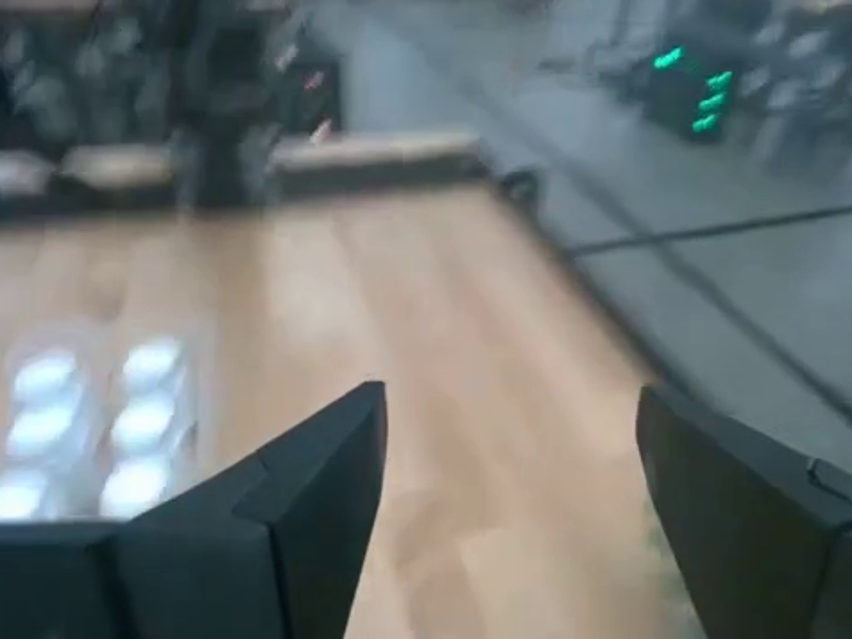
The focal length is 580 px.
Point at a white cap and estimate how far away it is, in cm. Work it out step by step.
Location: (140, 480)
Endpoints: (104, 488), (169, 488)
Apparent size = 169 - 104 = 65 px
Actual size ≈ 3.9 cm
Distance = focal length * actual size / apparent size = 580 * 3.9 / 65 = 34.8 cm
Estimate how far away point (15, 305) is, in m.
0.594
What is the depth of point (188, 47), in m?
0.549
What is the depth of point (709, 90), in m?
3.414
